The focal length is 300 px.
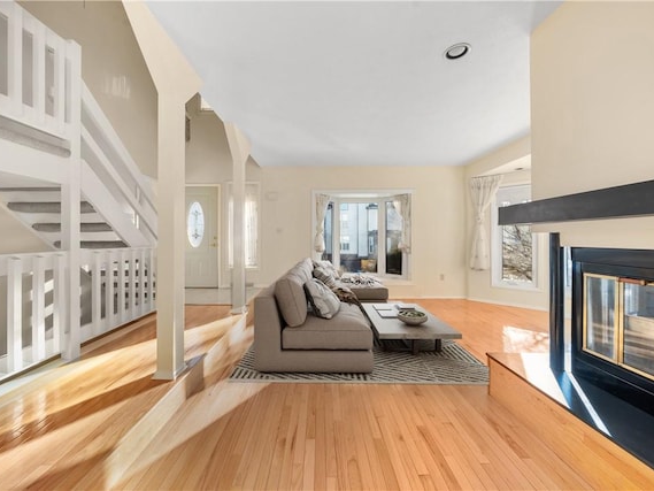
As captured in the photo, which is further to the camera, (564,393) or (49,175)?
(49,175)

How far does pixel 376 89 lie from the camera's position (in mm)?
2849

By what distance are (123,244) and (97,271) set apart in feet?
4.09

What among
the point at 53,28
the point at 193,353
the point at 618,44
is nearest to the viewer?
the point at 618,44

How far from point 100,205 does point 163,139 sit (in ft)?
4.59

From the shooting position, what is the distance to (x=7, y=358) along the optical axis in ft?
6.38

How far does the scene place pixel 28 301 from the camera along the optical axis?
3199 millimetres

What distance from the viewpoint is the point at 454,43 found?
2196 mm

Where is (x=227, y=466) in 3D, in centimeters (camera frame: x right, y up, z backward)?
(-49, -108, -146)

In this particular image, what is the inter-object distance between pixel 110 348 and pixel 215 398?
1273 millimetres

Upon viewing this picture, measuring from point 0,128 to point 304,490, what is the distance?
9.37 ft

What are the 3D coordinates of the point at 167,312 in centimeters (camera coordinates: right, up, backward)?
(-115, -48, -213)

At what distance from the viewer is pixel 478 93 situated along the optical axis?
2.97 meters

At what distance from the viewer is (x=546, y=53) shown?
2.07m

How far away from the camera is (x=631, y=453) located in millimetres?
1300

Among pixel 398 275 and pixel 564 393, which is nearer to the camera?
pixel 564 393

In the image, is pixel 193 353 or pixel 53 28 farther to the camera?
pixel 53 28

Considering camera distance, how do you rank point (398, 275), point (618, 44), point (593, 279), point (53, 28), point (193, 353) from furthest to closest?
point (398, 275), point (53, 28), point (193, 353), point (593, 279), point (618, 44)

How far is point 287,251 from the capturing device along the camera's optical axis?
19.2ft

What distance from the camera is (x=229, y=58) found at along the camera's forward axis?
7.67ft

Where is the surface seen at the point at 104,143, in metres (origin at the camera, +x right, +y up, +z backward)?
(-2.74, 1.25, -3.60)

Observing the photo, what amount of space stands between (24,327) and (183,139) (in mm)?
3084

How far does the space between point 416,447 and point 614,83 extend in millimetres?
2150
